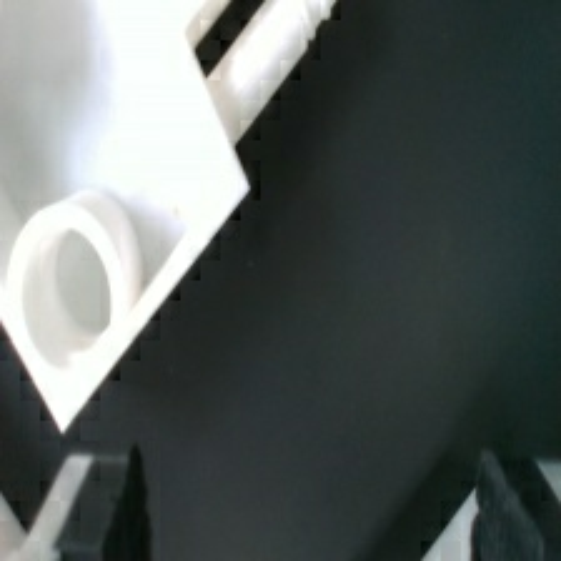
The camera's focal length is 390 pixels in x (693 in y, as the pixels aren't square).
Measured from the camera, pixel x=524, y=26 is 156 mm away.
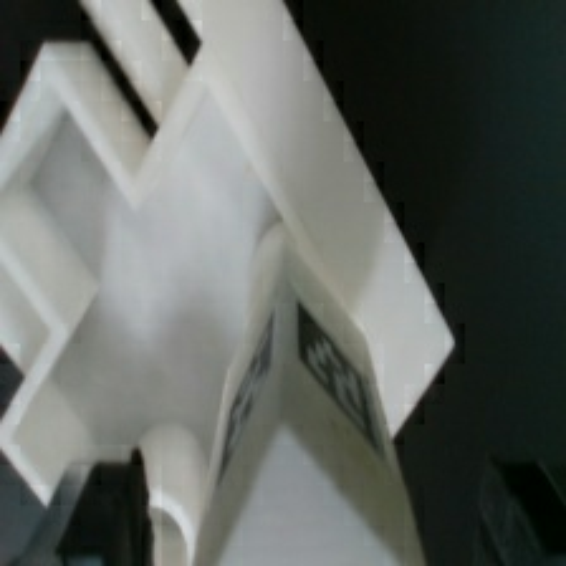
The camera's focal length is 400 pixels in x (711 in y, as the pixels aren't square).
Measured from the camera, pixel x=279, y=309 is 103 mm away.
